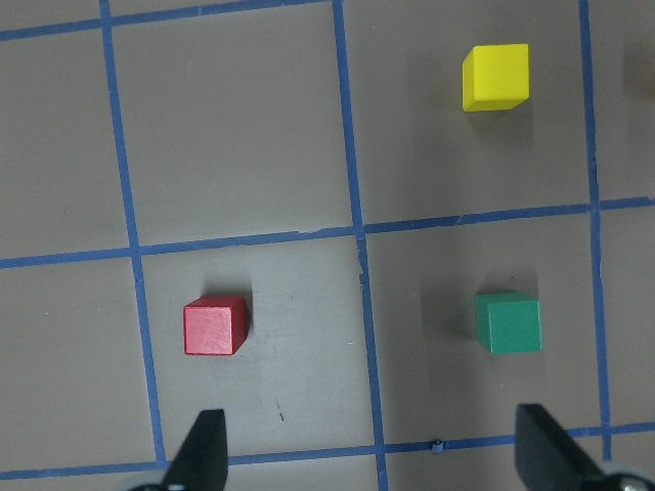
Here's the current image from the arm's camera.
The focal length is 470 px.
dist the surface at 562,151 to the surface at 328,302 - 28 cm
depth reading for the surface at 538,124 - 48 cm
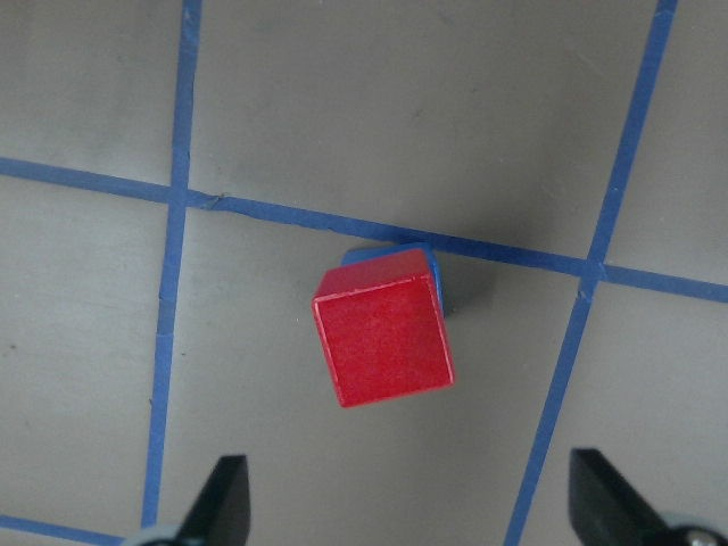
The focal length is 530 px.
dist the surface at 340,137 to the surface at 64,172 - 16 cm
depth reading for the surface at 537,276 - 30 cm
